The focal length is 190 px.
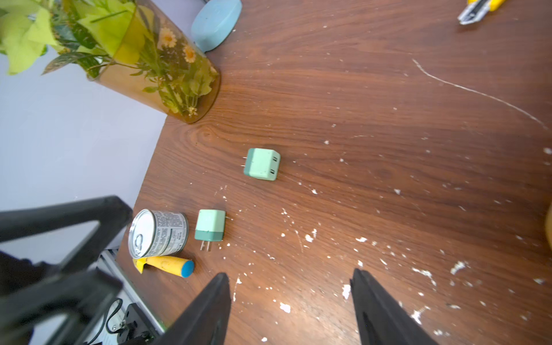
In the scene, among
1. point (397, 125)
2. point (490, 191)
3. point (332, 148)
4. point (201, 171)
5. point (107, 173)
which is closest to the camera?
point (490, 191)

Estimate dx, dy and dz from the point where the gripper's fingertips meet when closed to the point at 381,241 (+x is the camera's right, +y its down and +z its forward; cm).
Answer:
(10.8, 2.0, 12.2)

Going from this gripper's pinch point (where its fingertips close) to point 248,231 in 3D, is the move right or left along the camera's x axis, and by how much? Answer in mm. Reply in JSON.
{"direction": "left", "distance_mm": 57}

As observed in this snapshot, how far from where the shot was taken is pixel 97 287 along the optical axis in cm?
8.0

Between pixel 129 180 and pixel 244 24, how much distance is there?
1.605ft

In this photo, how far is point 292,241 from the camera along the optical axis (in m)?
0.270

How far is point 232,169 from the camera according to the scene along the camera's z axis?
0.368 metres

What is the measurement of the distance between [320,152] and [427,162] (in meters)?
0.128

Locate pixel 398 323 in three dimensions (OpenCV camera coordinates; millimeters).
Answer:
(36, 44, 61)

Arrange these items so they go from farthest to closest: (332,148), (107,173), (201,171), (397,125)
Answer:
(107,173) → (201,171) → (332,148) → (397,125)

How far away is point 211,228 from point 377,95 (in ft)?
1.013

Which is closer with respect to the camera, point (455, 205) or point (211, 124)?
point (455, 205)

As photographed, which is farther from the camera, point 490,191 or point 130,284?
point 130,284

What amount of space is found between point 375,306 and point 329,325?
19.1 centimetres

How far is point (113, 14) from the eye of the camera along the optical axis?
290 millimetres

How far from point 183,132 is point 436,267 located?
0.536 m

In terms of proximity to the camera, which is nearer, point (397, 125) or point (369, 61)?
point (397, 125)

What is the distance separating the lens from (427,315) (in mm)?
183

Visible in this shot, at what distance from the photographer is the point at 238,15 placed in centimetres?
49.9

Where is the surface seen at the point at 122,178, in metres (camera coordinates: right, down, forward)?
(-0.430, 0.013, 0.513)

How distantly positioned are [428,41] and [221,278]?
336mm

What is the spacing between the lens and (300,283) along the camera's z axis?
24.9cm

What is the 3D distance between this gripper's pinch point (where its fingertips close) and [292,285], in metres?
0.180

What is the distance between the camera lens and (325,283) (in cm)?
23.4

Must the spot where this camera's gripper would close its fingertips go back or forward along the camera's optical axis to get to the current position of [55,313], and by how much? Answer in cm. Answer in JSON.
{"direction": "back", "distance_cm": 2.1}

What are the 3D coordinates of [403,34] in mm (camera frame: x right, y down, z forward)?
(165, -180, 269)

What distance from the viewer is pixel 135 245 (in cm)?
33.5
